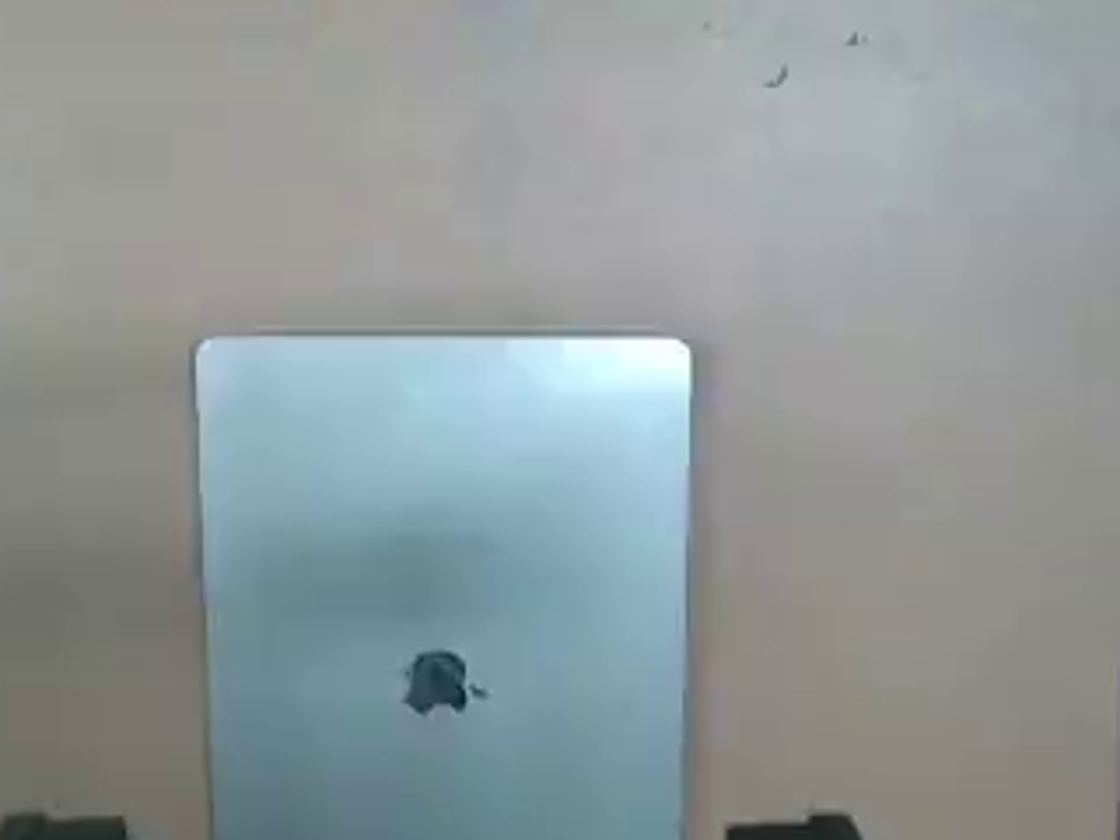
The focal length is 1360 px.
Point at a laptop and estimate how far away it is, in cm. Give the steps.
Pixel: (442, 516)
Endpoints: (208, 661), (687, 661)
Span in the image = 687 − 208 = 479 px
Real span ≈ 21.5 cm
Distance = focal length × real span / span in the image = 1360 × 21.5 / 479 = 61.0 cm
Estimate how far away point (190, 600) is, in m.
0.609
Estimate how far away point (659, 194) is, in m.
0.570
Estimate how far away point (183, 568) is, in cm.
60.7
